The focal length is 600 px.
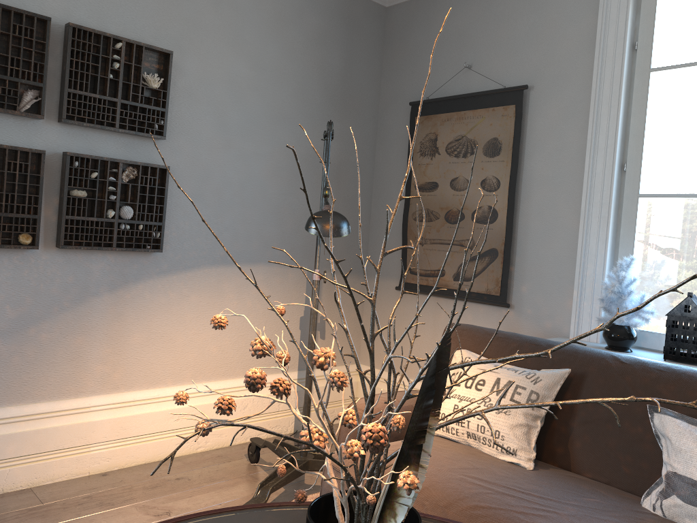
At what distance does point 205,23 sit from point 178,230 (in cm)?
105

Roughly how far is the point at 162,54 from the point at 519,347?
2.10 meters

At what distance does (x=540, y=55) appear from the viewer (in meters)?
3.04

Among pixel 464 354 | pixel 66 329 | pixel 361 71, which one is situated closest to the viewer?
pixel 464 354

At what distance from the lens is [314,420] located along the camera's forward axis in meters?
3.66

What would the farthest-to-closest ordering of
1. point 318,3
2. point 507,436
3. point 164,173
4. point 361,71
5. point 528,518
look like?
1. point 361,71
2. point 318,3
3. point 164,173
4. point 507,436
5. point 528,518

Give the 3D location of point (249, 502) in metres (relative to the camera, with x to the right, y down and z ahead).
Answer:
(-0.38, 0.94, 2.32)

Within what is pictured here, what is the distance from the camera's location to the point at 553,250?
2.96 meters

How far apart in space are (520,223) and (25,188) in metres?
2.30

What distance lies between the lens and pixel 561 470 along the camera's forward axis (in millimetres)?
2121

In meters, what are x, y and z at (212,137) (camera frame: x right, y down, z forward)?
(-0.70, -0.61, 3.10)

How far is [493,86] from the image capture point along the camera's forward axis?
3245 millimetres

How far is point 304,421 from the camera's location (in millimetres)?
976

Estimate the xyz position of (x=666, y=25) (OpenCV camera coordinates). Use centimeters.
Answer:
(140, -102, 265)

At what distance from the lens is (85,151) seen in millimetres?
2682

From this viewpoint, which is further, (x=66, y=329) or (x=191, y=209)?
(x=191, y=209)

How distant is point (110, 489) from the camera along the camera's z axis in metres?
2.64

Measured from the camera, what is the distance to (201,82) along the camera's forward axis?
3030mm

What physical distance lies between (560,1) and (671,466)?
7.33ft

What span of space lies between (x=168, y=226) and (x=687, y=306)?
7.76ft

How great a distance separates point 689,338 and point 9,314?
2764mm

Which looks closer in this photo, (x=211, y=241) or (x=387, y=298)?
(x=211, y=241)

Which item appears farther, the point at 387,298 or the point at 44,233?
the point at 387,298
